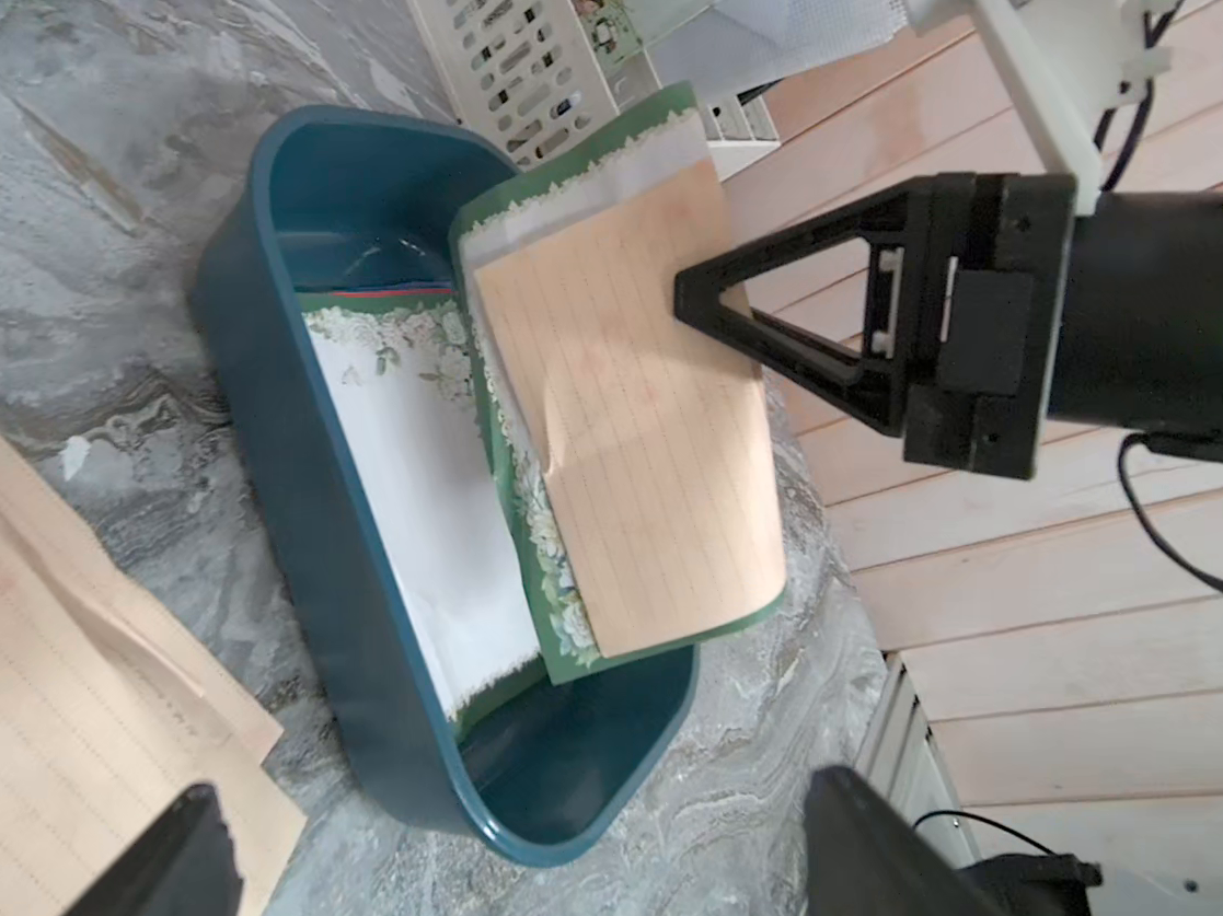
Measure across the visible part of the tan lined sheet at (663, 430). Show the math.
True span: about 13.4 cm
Endpoints: (591, 216), (728, 622)
Span in the image = sqrt((728 - 591)^2 + (622 - 216)^2) = 428 px
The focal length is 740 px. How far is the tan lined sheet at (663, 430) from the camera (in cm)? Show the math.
Depth = focal length * true span / span in the image = 740 * 13.4 / 428 = 23.2 cm
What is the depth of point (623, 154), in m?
0.234
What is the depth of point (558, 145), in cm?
38.7
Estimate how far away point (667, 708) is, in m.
0.291
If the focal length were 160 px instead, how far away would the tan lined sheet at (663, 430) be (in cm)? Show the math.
Depth = focal length * true span / span in the image = 160 * 13.4 / 428 = 5.0 cm
